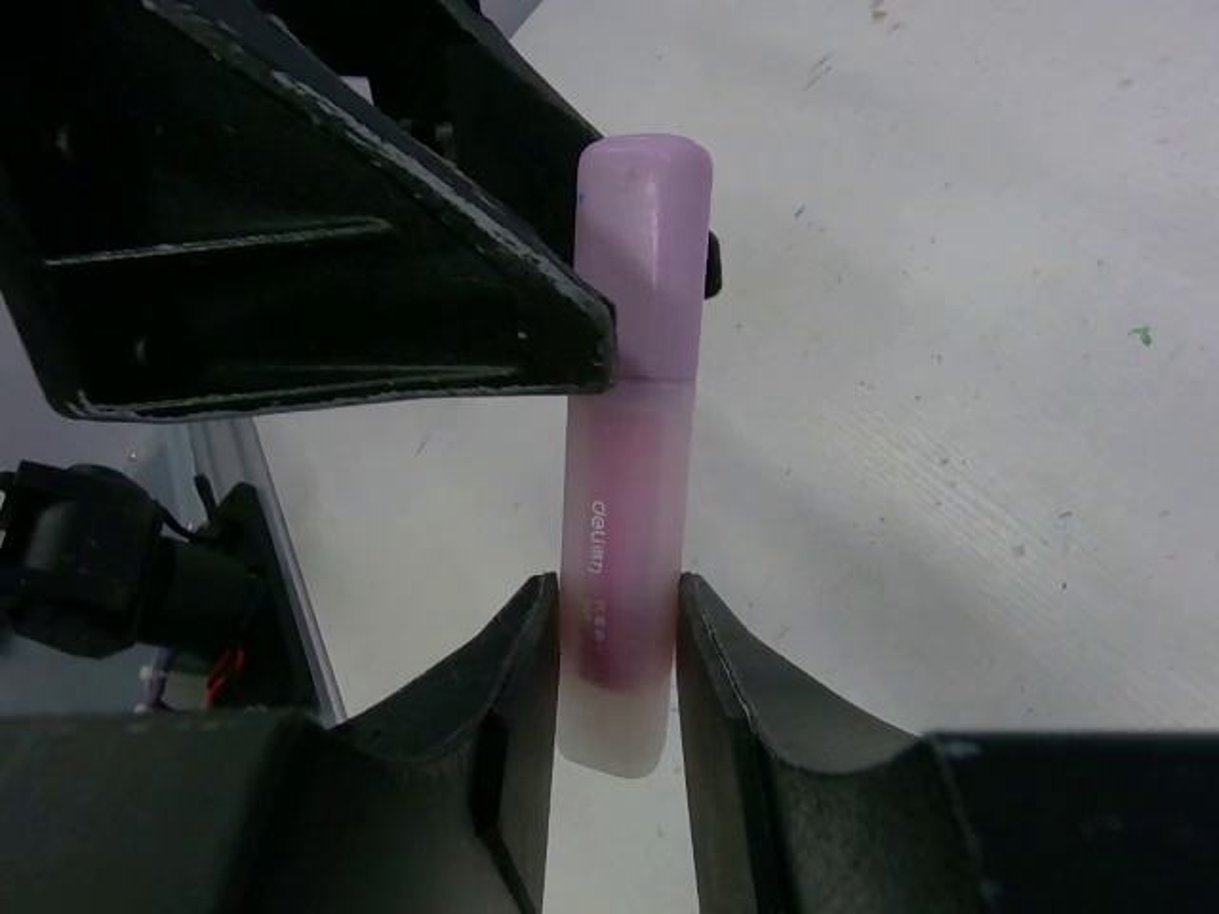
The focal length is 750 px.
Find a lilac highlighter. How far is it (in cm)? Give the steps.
Location: (619, 515)
Endpoints: (618, 775), (646, 136)
Apparent size = √((646 - 618)² + (775 - 136)²) = 640 px
True size ≈ 11.3 cm
Depth = focal length · true size / apparent size = 750 · 11.3 / 640 = 13.2 cm
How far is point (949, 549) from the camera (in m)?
0.262
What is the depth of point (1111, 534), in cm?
23.7
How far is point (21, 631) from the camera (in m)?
0.359
